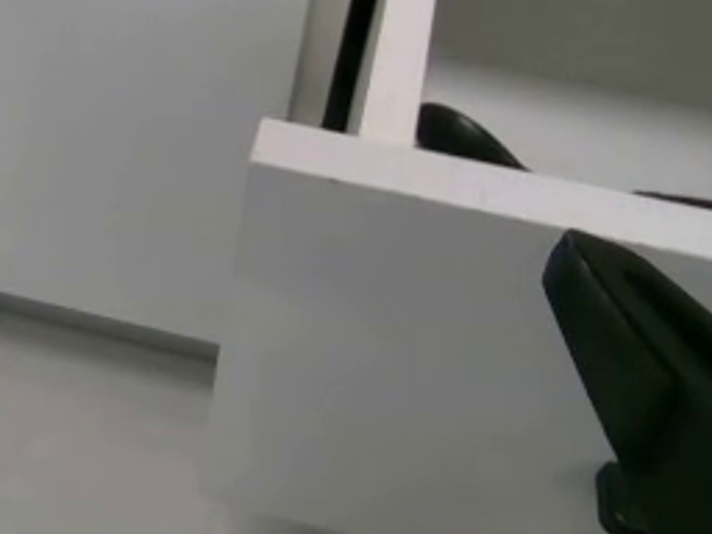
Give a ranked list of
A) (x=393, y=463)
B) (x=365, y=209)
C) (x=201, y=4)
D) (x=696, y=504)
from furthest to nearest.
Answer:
(x=201, y=4), (x=393, y=463), (x=365, y=209), (x=696, y=504)

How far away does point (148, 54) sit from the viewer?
0.459 m

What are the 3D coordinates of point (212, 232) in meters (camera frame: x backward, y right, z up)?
(-0.545, -0.087, 0.021)

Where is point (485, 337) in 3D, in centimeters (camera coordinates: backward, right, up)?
(-24.8, 3.2, -1.9)

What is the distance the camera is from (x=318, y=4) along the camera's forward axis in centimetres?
43.9

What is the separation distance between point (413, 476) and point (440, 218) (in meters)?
0.128

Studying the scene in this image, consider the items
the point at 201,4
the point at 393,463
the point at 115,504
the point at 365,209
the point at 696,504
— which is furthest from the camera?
the point at 115,504

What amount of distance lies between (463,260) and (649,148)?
0.316 meters

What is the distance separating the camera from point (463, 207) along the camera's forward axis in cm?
20.9

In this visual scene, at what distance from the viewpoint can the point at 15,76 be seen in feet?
1.540

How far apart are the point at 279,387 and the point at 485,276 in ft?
0.269

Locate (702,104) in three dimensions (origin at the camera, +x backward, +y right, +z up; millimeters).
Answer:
(-536, 176, 84)

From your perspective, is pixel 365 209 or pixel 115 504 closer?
pixel 365 209

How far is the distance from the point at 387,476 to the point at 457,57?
0.286 metres

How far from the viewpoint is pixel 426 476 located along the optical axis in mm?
312

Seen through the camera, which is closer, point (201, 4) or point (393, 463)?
point (393, 463)

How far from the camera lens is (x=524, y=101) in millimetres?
517

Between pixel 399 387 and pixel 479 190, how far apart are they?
0.264 feet

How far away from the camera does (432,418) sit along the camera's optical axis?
0.933ft

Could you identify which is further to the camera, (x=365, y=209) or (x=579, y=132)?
(x=579, y=132)

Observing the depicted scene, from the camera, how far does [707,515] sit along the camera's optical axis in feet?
0.359

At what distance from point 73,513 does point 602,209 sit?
0.587 m

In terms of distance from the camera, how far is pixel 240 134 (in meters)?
0.494
